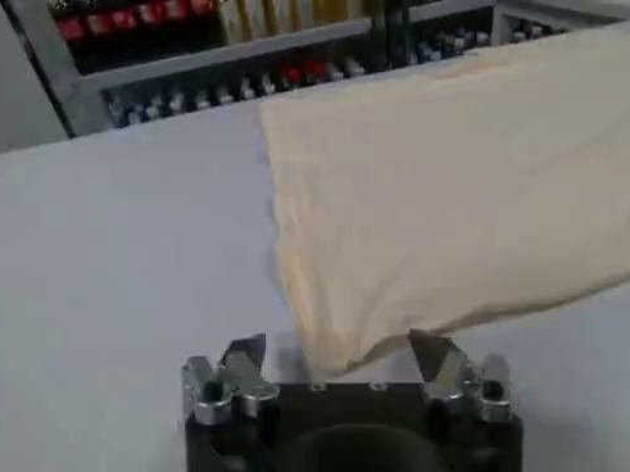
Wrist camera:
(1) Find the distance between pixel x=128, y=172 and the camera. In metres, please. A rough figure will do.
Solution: Looks like 0.46 metres.
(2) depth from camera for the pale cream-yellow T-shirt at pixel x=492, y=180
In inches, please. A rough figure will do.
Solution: Roughly 14 inches from the viewpoint.
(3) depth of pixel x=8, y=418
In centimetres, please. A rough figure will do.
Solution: 23 centimetres or so.
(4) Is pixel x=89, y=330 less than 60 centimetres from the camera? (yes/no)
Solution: yes
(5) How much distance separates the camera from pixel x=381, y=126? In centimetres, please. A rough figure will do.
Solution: It's about 47 centimetres away.
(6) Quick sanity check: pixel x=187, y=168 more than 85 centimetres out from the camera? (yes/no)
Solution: no
